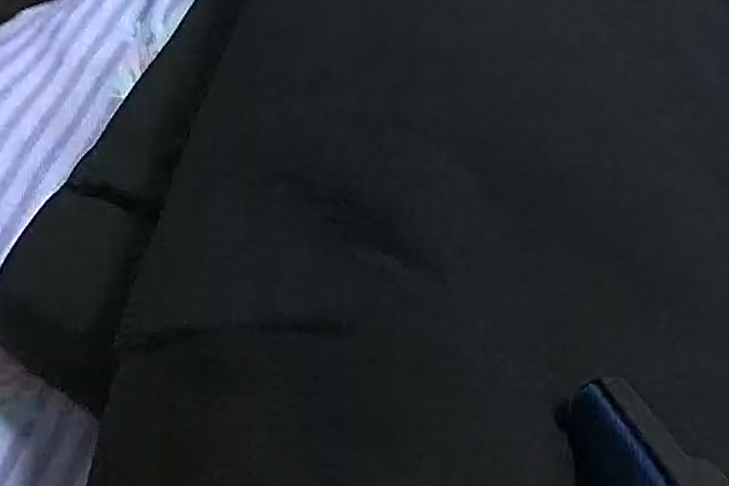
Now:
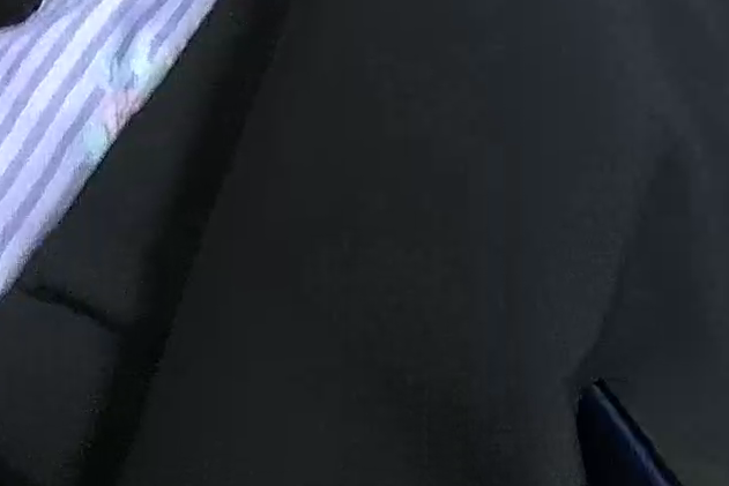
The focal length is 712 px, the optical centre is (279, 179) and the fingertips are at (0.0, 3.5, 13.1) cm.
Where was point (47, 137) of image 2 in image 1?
[85, 79]
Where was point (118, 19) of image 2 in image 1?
out of view
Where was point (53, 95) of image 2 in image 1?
[89, 47]
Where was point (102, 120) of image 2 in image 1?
[128, 66]
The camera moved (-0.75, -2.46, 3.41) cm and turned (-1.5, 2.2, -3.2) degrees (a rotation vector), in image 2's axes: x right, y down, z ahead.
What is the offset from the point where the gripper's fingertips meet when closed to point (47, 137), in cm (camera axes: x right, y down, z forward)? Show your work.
Match in image 1: (85, 79)
Lens distortion: small
Corrected for the turn = (85, 79) rotated by (1.5, -2.2, 3.2) degrees = (61, 47)
Disparity in y = 47 - 137 = -90 px
Pixels from centre = 47 - 179 = -132 px
Depth = (focal length * move down - pixels from centre * move ahead) / disparity = (712 * (-2.46) - (-132) * 3.41) / (-90) = (-1751.52 - (-450.12)) / (-90) = -1301.4 / (-90) = 14.5 cm
Right of the camera: about -4.9 cm
Down from the camera: about -0.9 cm
Offset = (right, down, depth) - fingertips = (-4.9, -0.9, 14.5) - (0.0, 3.5, 13.1) = (-4.9, -4.4, 1.4) cm
Between the fingers? no
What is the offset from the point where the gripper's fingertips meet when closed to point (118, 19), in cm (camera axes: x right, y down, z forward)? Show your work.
Match in image 1: out of view, so can't triangulate
Depth: about 16.0 cm
Right of the camera: about -3.8 cm
Down from the camera: about -3.8 cm
Offset = (right, down, depth) - fingertips = (-3.8, -3.8, 16.0) - (0.0, 3.5, 13.1) = (-3.8, -7.3, 2.9) cm
Between the fingers? no
